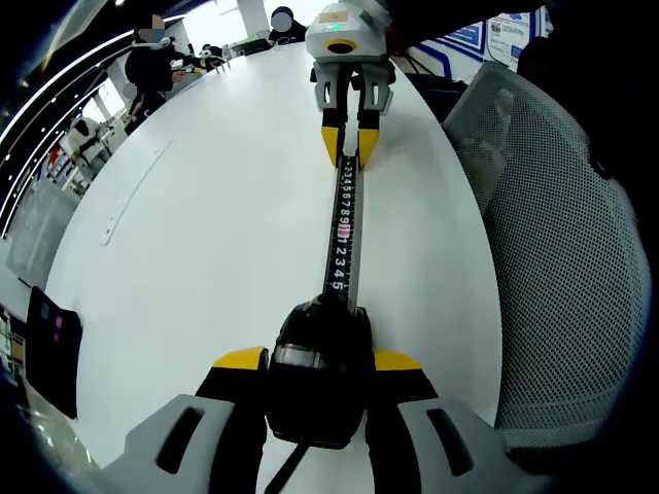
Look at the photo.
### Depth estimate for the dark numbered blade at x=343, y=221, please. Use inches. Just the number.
8

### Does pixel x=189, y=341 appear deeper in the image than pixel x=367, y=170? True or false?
False.

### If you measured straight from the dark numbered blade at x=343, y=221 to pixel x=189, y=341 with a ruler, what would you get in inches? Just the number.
8

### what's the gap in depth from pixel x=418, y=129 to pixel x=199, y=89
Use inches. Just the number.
17

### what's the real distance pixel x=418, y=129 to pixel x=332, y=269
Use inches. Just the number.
11

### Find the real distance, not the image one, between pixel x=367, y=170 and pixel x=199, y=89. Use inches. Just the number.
42

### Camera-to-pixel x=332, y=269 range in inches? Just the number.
7

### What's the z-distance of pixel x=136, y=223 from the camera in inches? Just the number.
11

